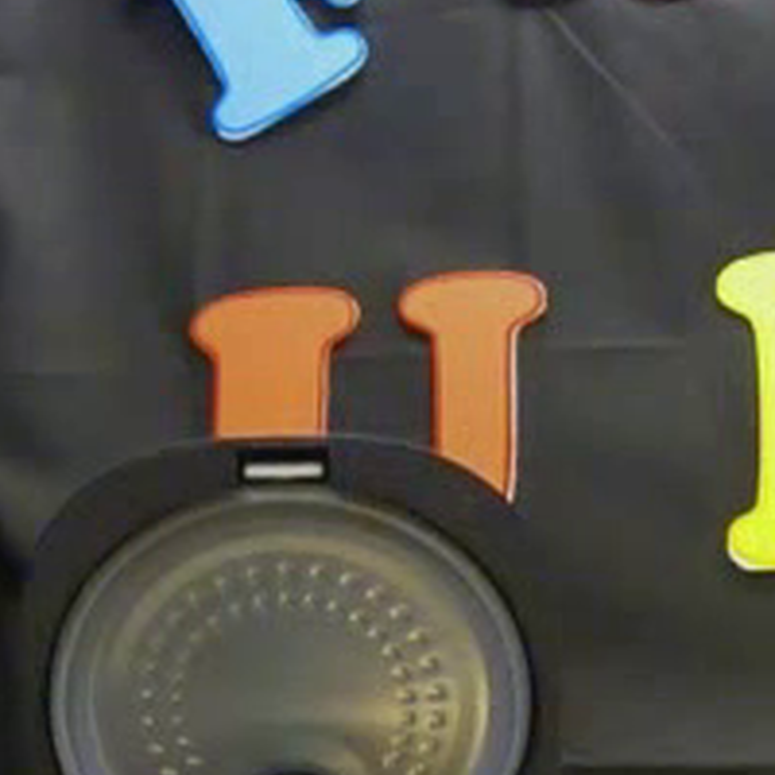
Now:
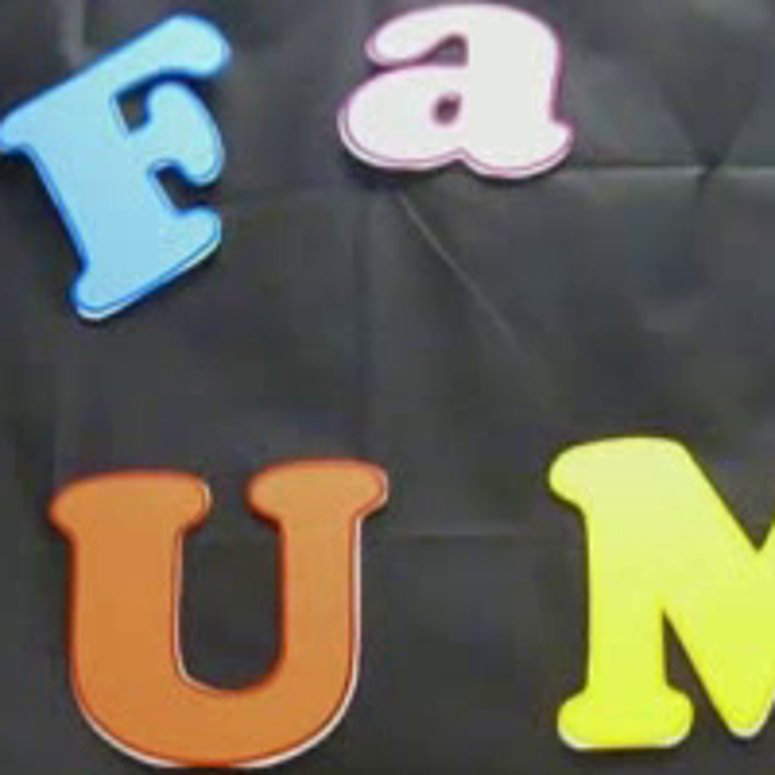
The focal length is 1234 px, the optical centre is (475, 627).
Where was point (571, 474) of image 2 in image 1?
[739, 285]
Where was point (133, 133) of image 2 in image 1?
out of view
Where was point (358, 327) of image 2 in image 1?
[511, 140]
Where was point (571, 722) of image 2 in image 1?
[742, 541]
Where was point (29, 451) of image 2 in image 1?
[168, 270]
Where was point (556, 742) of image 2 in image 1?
[725, 562]
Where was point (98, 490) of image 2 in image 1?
[241, 306]
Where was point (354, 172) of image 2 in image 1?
out of view
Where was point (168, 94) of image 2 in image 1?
out of view
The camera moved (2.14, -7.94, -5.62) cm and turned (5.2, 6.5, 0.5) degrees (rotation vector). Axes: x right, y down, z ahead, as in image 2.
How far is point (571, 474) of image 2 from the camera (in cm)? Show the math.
Same point in image 1: (739, 285)
Lens distortion: too large to triangulate
Depth ≈ 109.0 cm
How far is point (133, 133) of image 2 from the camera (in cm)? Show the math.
Same point in image 1: out of view, so can't triangulate
Depth ≈ 115.2 cm
